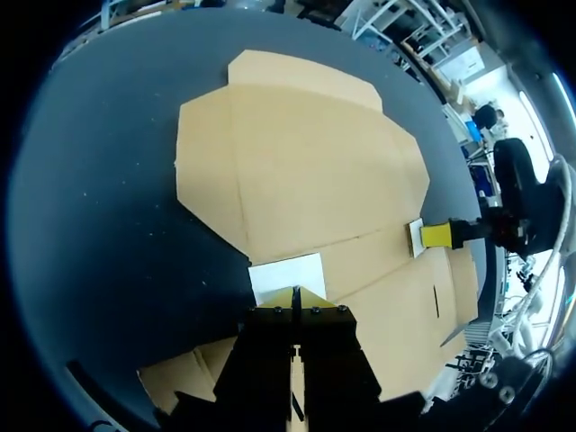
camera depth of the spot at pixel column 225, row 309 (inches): 3.7
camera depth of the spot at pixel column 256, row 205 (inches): 4.3
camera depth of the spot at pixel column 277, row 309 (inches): 3.2
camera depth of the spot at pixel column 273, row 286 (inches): 4.2
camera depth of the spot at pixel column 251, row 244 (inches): 4.1
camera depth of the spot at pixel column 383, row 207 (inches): 6.2
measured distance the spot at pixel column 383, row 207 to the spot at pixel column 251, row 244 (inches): 4.7
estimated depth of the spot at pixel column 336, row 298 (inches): 4.8
